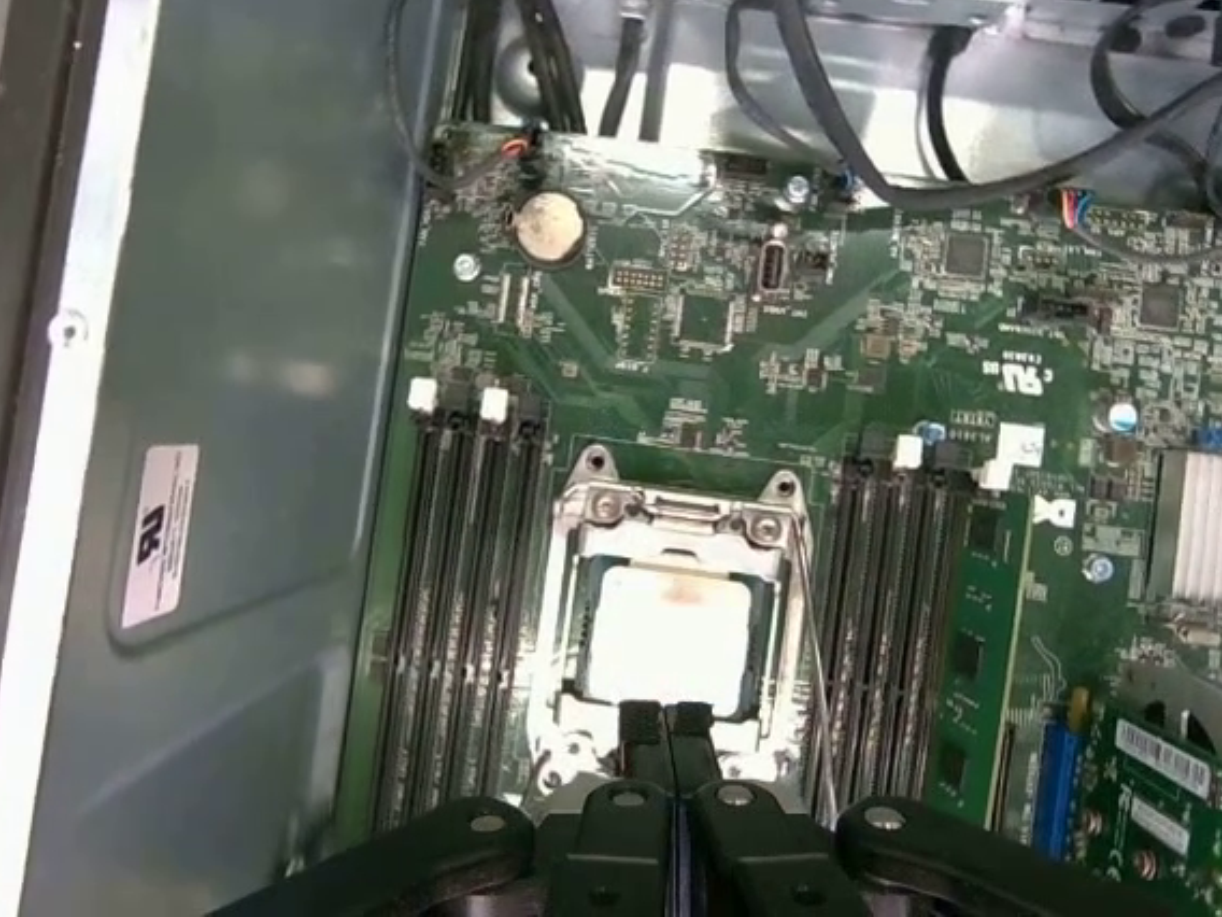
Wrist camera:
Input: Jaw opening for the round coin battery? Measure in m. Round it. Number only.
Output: 0.02
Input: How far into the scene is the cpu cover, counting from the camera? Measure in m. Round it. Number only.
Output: 0.24
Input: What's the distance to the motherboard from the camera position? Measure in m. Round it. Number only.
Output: 0.25
